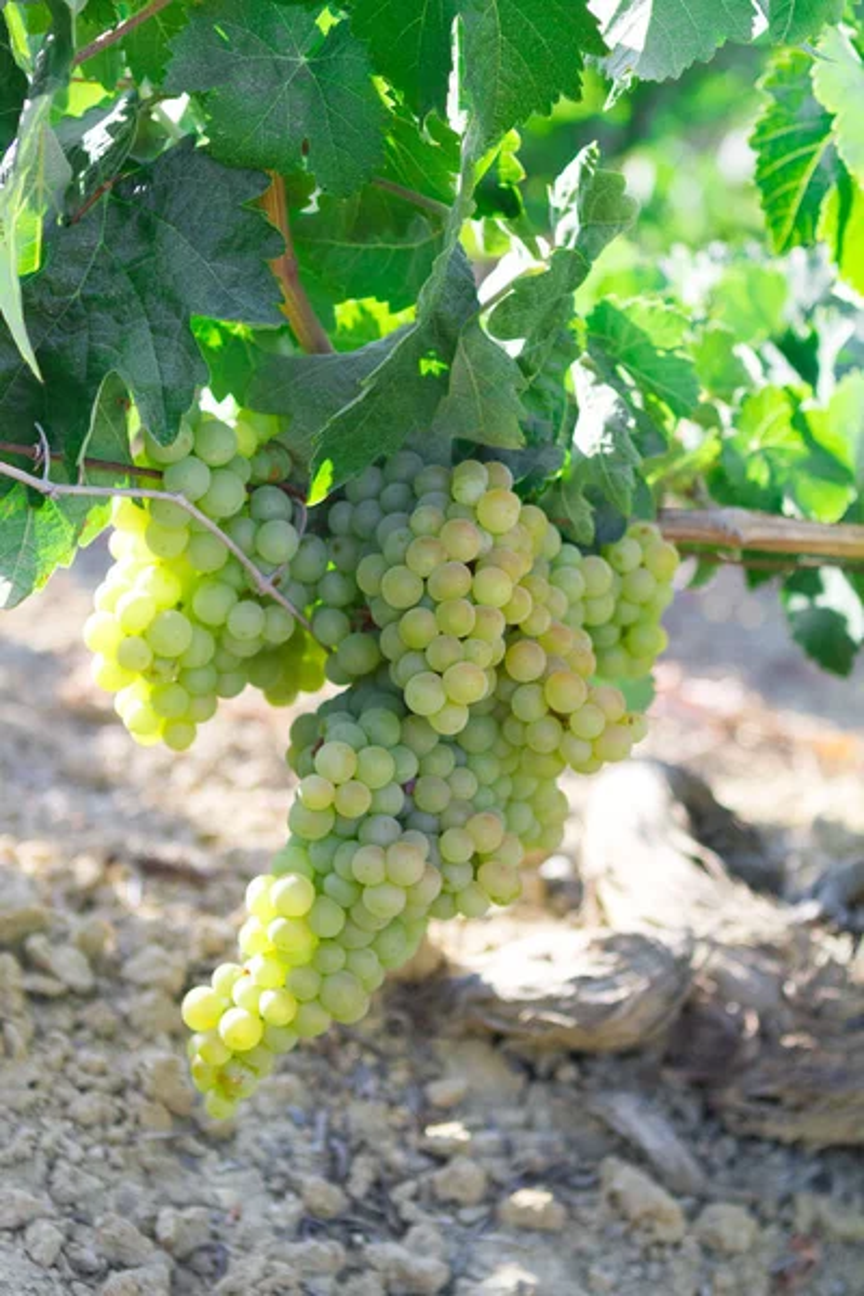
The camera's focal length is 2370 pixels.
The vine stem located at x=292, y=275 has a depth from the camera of 87.7 cm.
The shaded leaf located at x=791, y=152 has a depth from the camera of 99.7 cm.
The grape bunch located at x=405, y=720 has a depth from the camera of 85.7 cm.
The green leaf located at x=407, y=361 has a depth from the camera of 82.7 cm.
